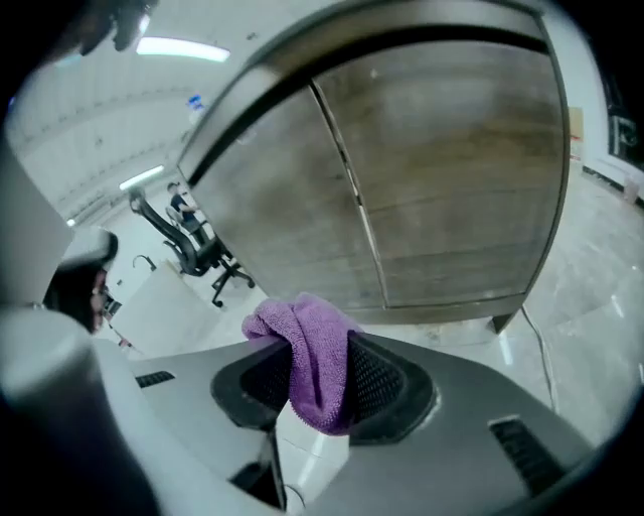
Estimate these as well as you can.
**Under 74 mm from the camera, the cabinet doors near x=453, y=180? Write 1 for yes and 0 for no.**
0

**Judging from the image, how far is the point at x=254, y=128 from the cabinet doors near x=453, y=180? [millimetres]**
301 mm

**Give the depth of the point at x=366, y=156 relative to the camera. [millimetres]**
177 mm

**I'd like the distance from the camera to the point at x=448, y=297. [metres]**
0.283 m

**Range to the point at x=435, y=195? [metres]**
0.177 m

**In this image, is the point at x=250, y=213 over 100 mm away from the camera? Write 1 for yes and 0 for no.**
1

